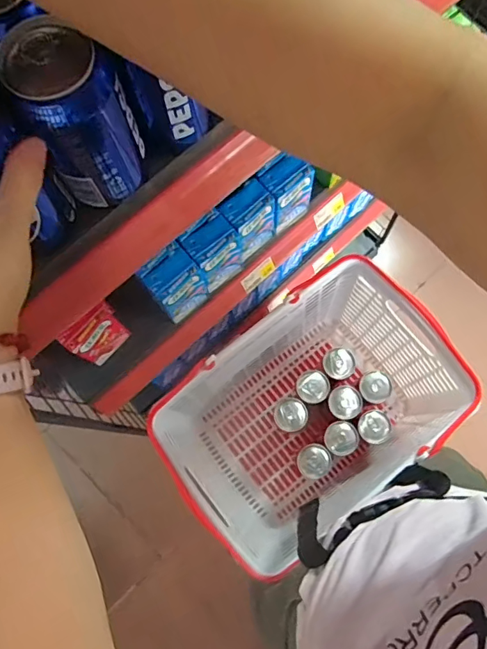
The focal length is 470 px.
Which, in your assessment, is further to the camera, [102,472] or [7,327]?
[102,472]

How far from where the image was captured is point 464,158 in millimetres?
174

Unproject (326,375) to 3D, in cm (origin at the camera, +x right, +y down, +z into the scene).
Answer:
(13.8, 8.6, 76.8)

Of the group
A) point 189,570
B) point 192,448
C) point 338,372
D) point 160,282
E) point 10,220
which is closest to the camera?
point 10,220

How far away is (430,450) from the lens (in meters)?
0.643

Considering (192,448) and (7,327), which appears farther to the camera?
(192,448)

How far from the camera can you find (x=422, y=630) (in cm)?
23.2

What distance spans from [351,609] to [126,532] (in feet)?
3.745

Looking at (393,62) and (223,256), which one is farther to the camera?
(223,256)

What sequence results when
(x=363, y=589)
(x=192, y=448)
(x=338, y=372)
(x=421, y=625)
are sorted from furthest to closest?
1. (x=192, y=448)
2. (x=338, y=372)
3. (x=363, y=589)
4. (x=421, y=625)

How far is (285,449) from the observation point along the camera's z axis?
879 mm

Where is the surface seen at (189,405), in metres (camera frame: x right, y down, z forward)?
(-0.088, 0.134, 0.768)

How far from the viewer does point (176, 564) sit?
132.1 cm

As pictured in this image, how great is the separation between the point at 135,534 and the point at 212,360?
86.4 cm

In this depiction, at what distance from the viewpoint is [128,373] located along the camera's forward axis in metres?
0.690

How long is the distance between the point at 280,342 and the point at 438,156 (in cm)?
68.6

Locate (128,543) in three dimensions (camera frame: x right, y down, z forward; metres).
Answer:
(-0.324, 0.624, 1.298)

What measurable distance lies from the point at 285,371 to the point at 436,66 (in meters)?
0.773

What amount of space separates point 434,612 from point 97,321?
468 millimetres

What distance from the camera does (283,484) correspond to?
859mm

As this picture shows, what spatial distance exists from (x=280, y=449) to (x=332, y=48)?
78.2cm

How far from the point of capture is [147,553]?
1307 millimetres

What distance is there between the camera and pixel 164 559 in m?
1.315
